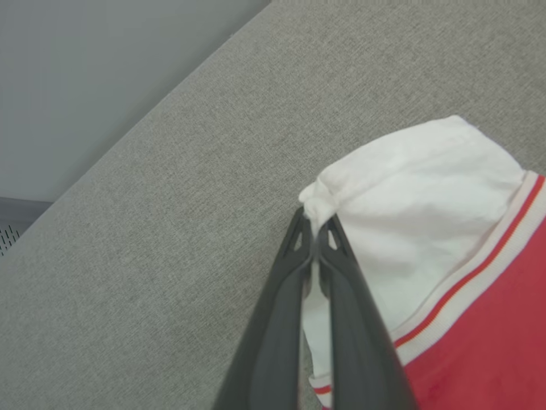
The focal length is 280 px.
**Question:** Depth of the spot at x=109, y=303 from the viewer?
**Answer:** 19.4 cm, roughly.

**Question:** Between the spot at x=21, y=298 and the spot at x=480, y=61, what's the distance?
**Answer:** I get 35.9 cm.

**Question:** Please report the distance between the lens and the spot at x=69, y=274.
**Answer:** It's roughly 21.0 cm from the lens.

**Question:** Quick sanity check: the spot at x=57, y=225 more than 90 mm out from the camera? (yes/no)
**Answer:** yes

